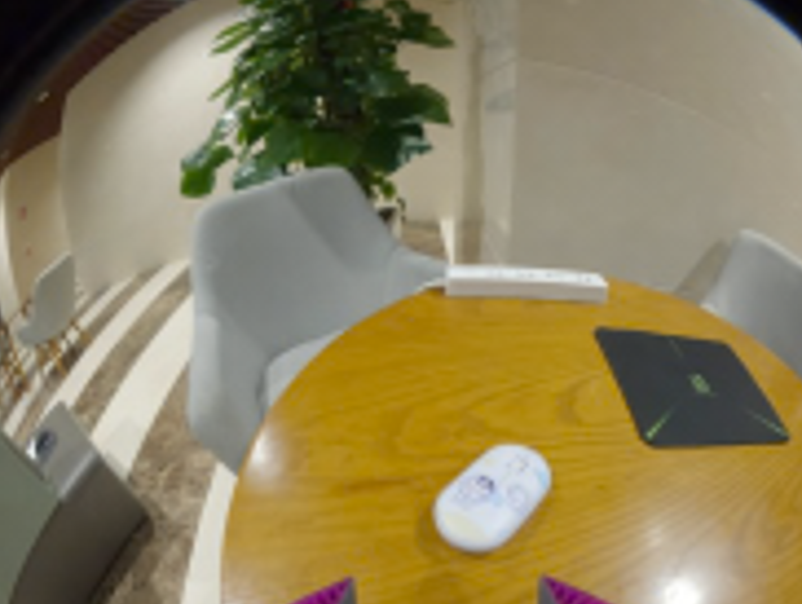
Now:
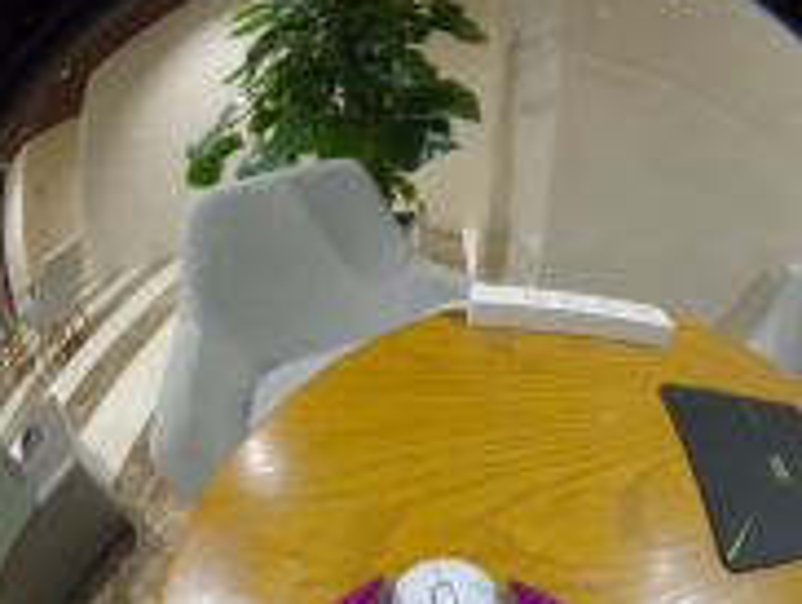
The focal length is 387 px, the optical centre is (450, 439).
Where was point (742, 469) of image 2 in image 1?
[662, 383]
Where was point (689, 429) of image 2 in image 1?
[616, 357]
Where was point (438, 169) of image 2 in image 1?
[414, 168]
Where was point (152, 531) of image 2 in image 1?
[169, 518]
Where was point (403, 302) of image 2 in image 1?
[391, 288]
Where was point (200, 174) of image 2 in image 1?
[193, 184]
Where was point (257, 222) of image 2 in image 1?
[259, 227]
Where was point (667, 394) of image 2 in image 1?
[600, 334]
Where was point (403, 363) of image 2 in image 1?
[401, 326]
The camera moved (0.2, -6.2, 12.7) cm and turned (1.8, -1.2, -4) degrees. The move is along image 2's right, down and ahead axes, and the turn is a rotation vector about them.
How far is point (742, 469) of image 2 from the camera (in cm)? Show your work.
In image 1: (662, 383)
Lens distortion: too large to triangulate
Depth by eye: about 26.3 cm
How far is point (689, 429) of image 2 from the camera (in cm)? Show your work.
In image 1: (616, 357)
Lens distortion: too large to triangulate
Depth by eye: about 29.2 cm
